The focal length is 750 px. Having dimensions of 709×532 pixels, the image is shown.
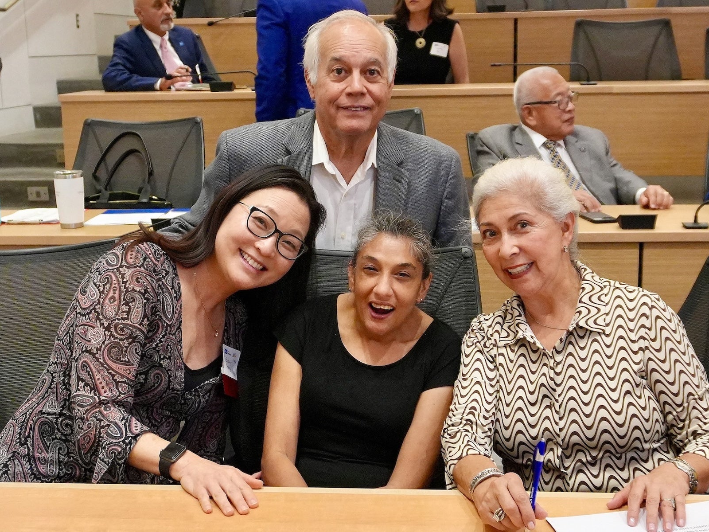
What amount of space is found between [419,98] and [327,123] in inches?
71.5

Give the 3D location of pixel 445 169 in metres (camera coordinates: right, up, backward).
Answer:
(0.26, 0.28, -2.13)

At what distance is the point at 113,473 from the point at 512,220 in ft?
3.24

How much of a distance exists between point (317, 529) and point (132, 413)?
66 cm

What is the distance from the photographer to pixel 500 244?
1.56m

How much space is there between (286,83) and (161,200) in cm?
71

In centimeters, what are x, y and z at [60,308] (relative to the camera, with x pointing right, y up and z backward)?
(-69, -10, -175)

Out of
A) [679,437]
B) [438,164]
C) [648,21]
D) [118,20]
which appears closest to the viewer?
[679,437]

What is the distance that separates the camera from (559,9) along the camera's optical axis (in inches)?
231

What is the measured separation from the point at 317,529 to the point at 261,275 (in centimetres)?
66

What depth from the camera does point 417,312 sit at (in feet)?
5.84

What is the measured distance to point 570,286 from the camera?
1602 mm

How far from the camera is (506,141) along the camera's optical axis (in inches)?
133

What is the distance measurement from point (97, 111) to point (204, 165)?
3.11 ft

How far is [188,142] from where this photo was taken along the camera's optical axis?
325 centimetres

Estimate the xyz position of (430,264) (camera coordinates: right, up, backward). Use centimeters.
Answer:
(18, 0, -176)

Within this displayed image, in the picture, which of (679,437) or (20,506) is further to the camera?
(679,437)

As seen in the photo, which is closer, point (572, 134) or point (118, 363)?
point (118, 363)

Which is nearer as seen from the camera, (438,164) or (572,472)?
(572,472)

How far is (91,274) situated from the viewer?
1591 mm

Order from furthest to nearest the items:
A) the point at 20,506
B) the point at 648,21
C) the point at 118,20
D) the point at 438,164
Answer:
the point at 118,20, the point at 648,21, the point at 438,164, the point at 20,506

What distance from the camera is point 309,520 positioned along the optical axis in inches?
46.0

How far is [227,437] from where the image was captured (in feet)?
6.98
